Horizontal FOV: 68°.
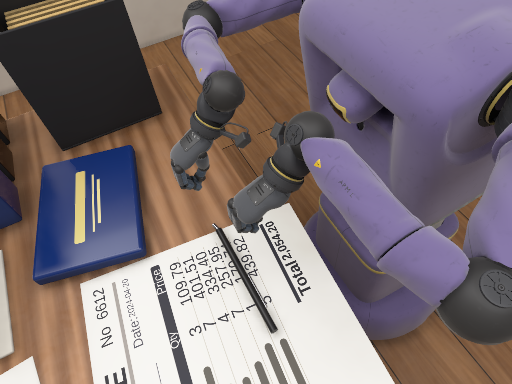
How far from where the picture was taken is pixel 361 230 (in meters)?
0.457

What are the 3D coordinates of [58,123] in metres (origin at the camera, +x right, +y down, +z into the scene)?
(-0.522, -0.181, 1.005)

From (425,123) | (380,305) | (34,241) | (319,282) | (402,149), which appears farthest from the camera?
(380,305)

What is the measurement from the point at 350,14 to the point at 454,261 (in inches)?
18.07

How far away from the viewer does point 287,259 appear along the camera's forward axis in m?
0.822

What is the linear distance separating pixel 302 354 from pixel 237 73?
2.065 m

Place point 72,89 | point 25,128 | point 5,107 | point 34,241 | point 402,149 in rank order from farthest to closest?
point 5,107 → point 25,128 → point 72,89 → point 34,241 → point 402,149

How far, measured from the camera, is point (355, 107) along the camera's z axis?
2.281 ft

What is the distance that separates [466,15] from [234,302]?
25.47 inches

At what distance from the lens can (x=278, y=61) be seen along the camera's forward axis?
2506mm

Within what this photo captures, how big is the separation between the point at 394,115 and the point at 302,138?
24.9cm

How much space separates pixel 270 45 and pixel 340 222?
5.960ft

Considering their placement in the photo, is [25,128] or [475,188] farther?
[25,128]

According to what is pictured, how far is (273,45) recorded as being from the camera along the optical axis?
262.0 centimetres

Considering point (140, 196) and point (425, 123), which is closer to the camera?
point (425, 123)

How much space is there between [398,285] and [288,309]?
684 millimetres

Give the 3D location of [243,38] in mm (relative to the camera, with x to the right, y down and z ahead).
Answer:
(-89, -1090, 2698)

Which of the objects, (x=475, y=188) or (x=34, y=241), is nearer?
(x=475, y=188)

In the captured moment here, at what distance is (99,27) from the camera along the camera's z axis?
884 millimetres

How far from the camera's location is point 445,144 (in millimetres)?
589

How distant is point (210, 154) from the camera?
102.7cm

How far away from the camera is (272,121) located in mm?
2170

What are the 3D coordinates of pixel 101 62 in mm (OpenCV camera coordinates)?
(-384, -322, 944)
